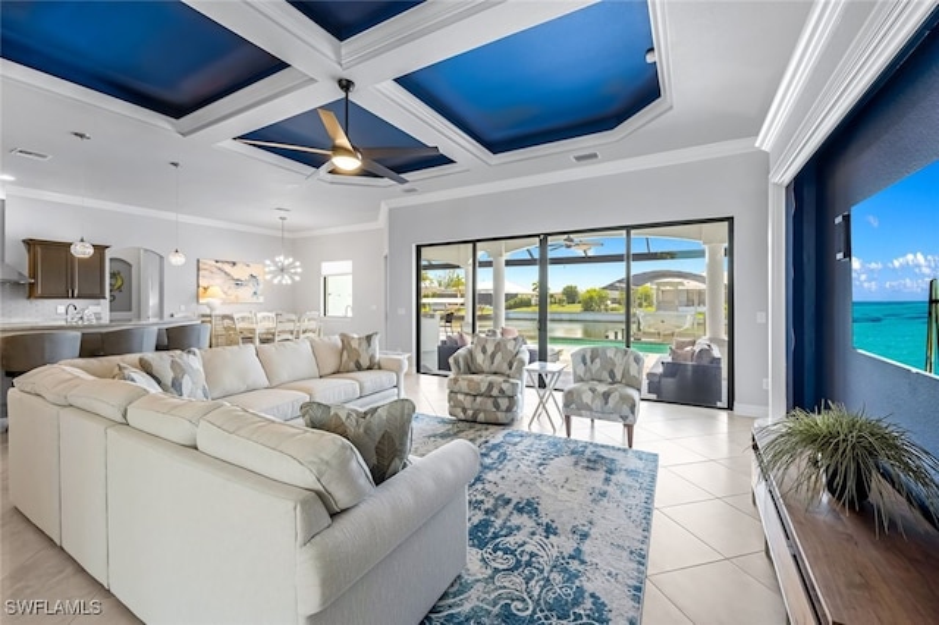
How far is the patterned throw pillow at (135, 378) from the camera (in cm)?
247.2
